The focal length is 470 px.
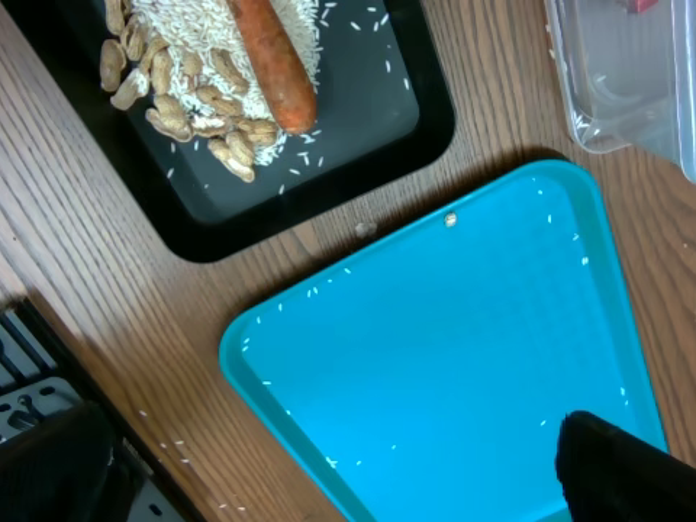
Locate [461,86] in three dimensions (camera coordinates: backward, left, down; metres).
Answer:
(-0.300, -0.072, -0.111)

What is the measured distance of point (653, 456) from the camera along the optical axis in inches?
2.88

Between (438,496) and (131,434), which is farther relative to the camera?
(438,496)

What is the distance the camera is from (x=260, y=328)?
1.163ft

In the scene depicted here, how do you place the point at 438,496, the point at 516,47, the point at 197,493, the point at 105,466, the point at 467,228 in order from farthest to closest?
the point at 438,496
the point at 197,493
the point at 467,228
the point at 516,47
the point at 105,466

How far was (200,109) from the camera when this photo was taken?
0.27m

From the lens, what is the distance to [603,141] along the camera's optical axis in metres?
0.33

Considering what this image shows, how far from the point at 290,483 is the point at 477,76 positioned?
379mm

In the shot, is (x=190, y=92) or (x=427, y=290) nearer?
(x=190, y=92)

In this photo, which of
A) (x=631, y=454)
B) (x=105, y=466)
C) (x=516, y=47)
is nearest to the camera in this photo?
(x=631, y=454)

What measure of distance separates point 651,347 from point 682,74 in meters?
0.29

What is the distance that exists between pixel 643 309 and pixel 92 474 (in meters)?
0.43

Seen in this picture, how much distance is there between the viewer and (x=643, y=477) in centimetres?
7.1

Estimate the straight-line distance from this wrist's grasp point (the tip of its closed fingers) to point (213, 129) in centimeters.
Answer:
23.0

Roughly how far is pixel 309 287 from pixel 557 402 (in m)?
0.26

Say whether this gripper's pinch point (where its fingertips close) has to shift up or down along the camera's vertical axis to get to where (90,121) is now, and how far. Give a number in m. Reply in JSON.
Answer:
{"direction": "up", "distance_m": 0.109}

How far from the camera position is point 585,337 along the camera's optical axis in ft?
1.33

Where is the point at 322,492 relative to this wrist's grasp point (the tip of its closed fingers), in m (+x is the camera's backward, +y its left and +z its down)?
(-0.354, 0.021, 0.188)

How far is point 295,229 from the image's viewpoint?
32.6cm

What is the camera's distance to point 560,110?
31.7 cm

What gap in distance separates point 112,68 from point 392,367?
0.947 ft

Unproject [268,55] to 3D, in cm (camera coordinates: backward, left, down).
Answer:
(-24.8, 4.2, -10.8)

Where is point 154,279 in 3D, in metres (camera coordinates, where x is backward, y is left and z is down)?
(-0.327, 0.136, 0.013)

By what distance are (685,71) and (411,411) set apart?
312 millimetres

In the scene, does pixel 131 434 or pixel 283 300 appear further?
pixel 131 434

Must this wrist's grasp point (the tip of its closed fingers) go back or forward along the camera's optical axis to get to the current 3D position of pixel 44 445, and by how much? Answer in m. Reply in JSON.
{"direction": "back", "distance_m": 0.022}

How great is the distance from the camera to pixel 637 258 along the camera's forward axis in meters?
0.38
